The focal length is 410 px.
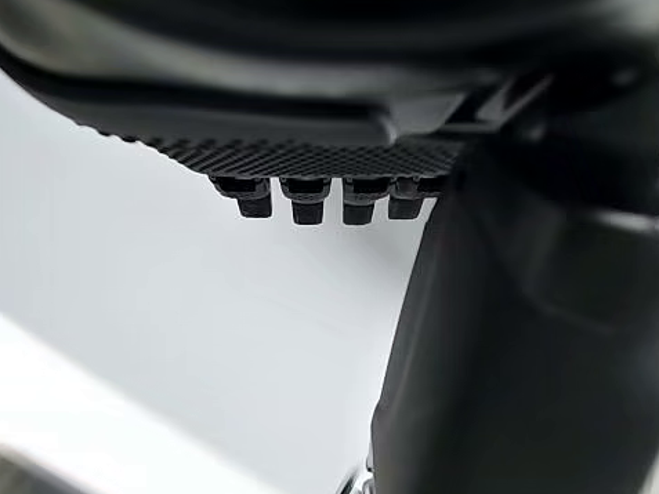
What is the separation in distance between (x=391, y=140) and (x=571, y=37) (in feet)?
0.07

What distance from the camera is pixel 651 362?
0.05 metres

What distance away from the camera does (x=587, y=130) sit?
0.160 feet

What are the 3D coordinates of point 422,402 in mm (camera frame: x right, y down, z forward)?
(14, 23, 60)

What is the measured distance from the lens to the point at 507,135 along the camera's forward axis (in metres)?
0.05

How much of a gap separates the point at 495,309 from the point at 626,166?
0.070ft

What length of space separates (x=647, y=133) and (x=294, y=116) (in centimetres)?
4.0

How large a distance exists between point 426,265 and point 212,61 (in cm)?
4.0

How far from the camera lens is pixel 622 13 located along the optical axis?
0.04 meters

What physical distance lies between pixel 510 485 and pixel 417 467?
0.044 feet

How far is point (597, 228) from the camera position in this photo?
0.140 feet

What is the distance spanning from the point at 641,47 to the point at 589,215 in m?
0.02

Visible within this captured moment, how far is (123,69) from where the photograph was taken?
5.1cm

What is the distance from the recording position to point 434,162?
6.9 centimetres

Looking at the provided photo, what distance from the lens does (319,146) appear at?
0.211ft

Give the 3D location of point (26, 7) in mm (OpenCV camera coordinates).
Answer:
(-33, -26, 47)

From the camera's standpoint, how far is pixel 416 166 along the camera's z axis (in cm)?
7.3

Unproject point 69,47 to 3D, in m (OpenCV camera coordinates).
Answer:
(-0.030, -0.023, 0.050)
